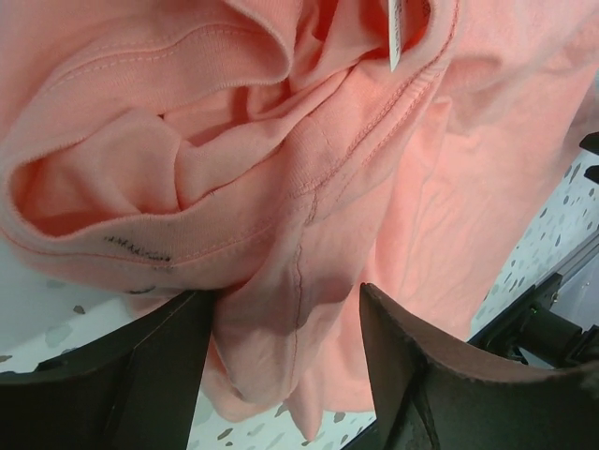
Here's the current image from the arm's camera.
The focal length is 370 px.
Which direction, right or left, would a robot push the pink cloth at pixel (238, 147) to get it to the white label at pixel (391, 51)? right
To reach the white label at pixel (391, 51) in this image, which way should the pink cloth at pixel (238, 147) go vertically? up
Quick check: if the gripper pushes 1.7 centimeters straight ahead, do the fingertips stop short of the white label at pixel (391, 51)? yes
